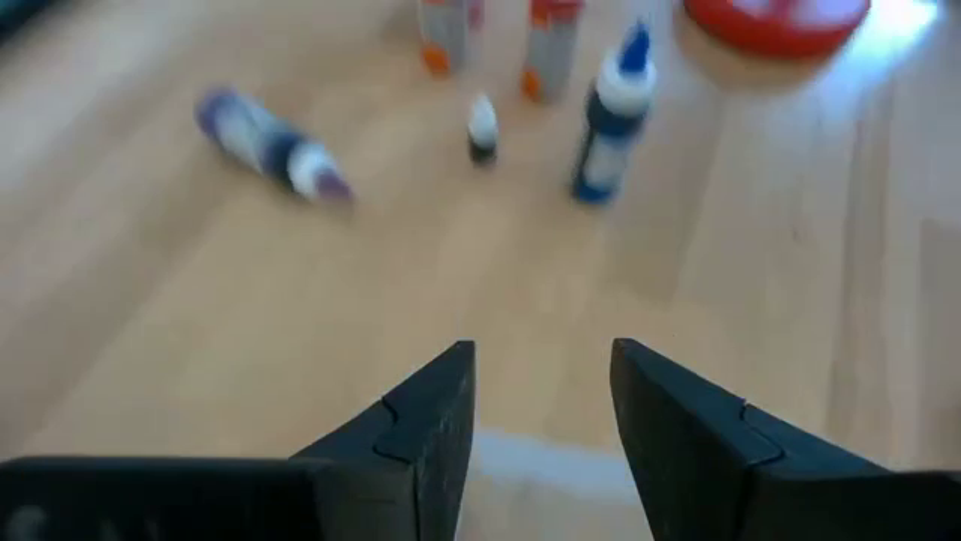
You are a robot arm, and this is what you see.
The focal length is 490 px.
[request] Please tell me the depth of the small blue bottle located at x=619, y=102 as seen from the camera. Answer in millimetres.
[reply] 248
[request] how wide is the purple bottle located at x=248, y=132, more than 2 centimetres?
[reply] yes
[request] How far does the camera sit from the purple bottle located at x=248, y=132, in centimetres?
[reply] 30
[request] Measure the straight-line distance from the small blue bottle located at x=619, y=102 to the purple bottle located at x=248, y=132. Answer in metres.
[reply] 0.22
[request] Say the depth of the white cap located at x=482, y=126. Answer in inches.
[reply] 12
